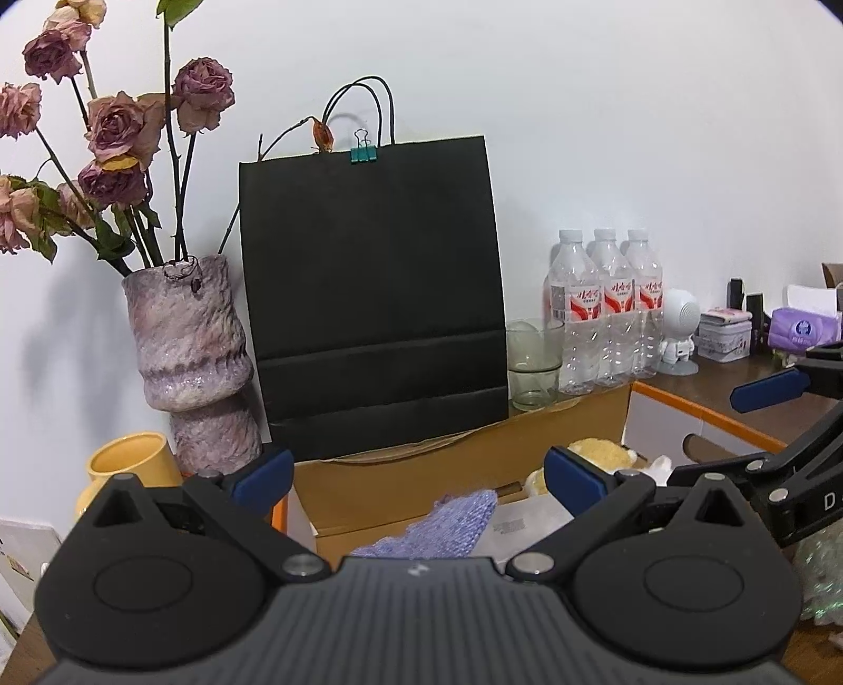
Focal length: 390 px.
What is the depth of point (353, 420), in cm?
39.5
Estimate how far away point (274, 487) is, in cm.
11.9
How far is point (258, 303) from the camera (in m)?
0.356
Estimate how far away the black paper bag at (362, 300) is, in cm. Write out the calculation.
Actual span ≈ 25.1 cm
Endpoints: (249, 314), (501, 284)
Span in pixels = √((501 - 249)² + (314 - 284)²) = 254 px
Distance from the camera = focal length · actual span / span in pixels = 390 · 25.1 / 254 = 38.5 cm
